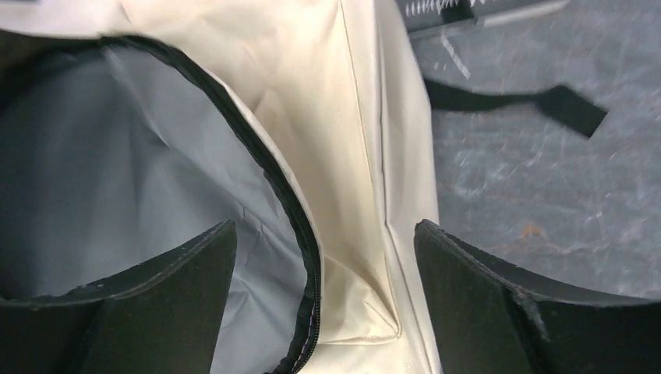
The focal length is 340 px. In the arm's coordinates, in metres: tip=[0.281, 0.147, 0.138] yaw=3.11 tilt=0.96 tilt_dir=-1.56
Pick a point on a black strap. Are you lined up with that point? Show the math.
Black strap: pixel (563, 105)
Where the gripper would land if it went straight down: (334, 222)
Gap right in the image ≈ 0.181 m
Gap up in the image ≈ 0.091 m
Image right, in the arm's axes = (cos(yaw), sin(yaw)) = (cos(3.11), sin(3.11)) = (-1.000, 0.032)
Image up, in the arm's axes = (-sin(yaw), cos(yaw)) = (-0.032, -1.000)
Move = gap right × image right + gap up × image up = 0.181 × (-1.000, 0.032) + 0.091 × (-0.032, -1.000) = (-0.184, -0.085) m
Goal = tip + move = (0.281, 0.147) + (-0.184, -0.085) = (0.097, 0.062) m
Distance to move = √((-0.184)² + (-0.085)²) = 0.203 m
Lined up (within 0.02 m)? 0.203 ≥ 0.02, so no
